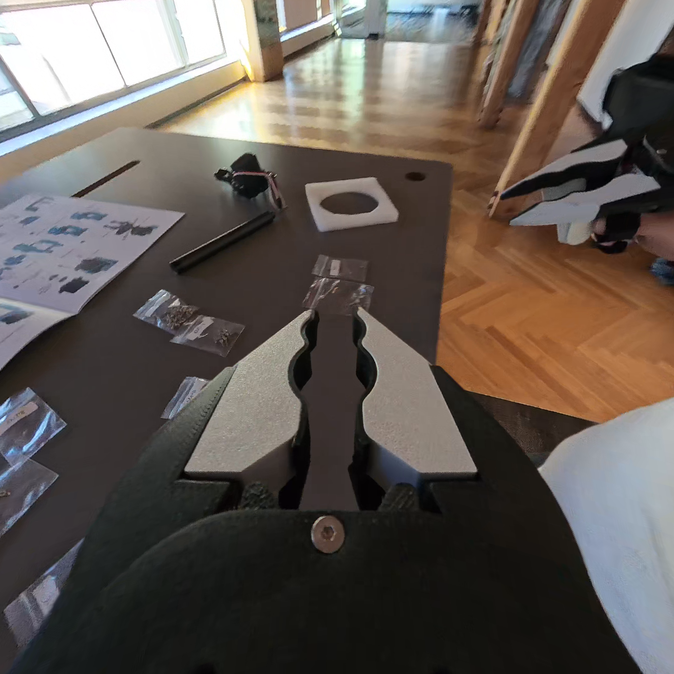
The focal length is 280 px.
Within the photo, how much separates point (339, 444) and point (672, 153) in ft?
1.185

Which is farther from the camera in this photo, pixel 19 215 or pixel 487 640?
pixel 19 215

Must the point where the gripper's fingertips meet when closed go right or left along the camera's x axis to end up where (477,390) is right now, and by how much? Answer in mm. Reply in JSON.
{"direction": "right", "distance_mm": 694}

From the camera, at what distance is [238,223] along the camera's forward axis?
414mm

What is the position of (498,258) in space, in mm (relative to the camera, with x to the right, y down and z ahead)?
(1158, -559, 2025)

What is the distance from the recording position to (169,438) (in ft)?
0.235

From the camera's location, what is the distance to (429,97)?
449.0 centimetres

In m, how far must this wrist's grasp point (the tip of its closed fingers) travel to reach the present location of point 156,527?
0.116

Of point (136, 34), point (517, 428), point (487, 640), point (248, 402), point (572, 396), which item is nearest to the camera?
point (487, 640)

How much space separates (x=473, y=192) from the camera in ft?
8.618

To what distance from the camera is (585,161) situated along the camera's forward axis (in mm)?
264

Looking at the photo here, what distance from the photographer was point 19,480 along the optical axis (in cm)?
20.7

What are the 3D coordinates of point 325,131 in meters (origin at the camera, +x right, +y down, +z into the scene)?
(-0.146, -2.633, 3.616)

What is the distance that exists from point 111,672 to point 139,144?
2.673 feet

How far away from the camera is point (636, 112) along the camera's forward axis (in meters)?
1.626

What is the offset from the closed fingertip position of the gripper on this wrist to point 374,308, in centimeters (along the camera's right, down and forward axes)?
(4.2, -1.8, 15.8)

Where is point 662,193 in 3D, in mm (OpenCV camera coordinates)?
(260, -115, 226)

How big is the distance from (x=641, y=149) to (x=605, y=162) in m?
0.027

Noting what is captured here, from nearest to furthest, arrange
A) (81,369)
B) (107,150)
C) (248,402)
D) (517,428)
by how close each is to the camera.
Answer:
(248,402) < (81,369) < (107,150) < (517,428)

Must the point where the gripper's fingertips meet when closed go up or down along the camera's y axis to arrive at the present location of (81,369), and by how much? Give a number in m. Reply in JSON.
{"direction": "down", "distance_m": 0.044}

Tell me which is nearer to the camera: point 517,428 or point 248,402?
point 248,402

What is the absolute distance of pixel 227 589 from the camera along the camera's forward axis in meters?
0.044

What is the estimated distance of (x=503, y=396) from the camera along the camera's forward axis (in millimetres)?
1378

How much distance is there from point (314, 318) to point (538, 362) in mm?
1745

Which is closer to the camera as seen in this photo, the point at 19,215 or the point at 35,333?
the point at 35,333

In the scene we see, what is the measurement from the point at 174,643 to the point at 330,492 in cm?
17.7

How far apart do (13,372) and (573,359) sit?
200.0cm
